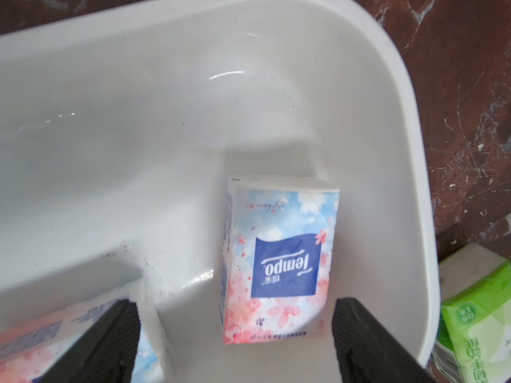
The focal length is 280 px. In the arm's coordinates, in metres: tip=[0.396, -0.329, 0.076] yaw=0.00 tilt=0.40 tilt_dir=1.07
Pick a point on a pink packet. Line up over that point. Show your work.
Pink packet: at (24, 356)
Spot straight below the gripper: (219, 257)
Offset right in the picture ≈ -0.082 m
Offset up in the picture ≈ -0.030 m
Picture right, in the arm's axes = (cos(yaw), sin(yaw)) = (cos(0.00), sin(0.00)) = (1.000, 0.000)
Picture up, in the arm's axes = (-sin(yaw), cos(yaw)) = (0.000, 1.000)
Move = offset right × picture right + offset up × picture up = -0.082 × (1.000, 0.000) + (-0.030) × (0.000, 1.000) = (-0.082, -0.030) m
New position = tip + move = (0.396, -0.329) + (-0.082, -0.030) = (0.314, -0.359) m
Distance to move = √((-0.082)² + (-0.030)²) = 0.087 m
Lined up already (within 0.02 m)? 0.087 ≥ 0.02, so no
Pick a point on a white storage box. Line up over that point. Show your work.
White storage box: at (398, 124)
Spot straight below the gripper: (219, 257)
Offset right in the picture ≈ 0.057 m
Offset up in the picture ≈ 0.059 m
Picture right, in the arm's axes = (cos(yaw), sin(yaw)) = (cos(0.00), sin(0.00)) = (1.000, 0.000)
Picture up, in the arm's axes = (-sin(yaw), cos(yaw)) = (0.000, 1.000)
Move = offset right × picture right + offset up × picture up = 0.057 × (1.000, 0.000) + 0.059 × (0.000, 1.000) = (0.057, 0.059) m
New position = tip + move = (0.396, -0.329) + (0.057, 0.059) = (0.453, -0.270) m
Distance to move = √(0.057² + 0.059²) = 0.082 m
Lined up already (within 0.02 m)? 0.082 ≥ 0.02, so no
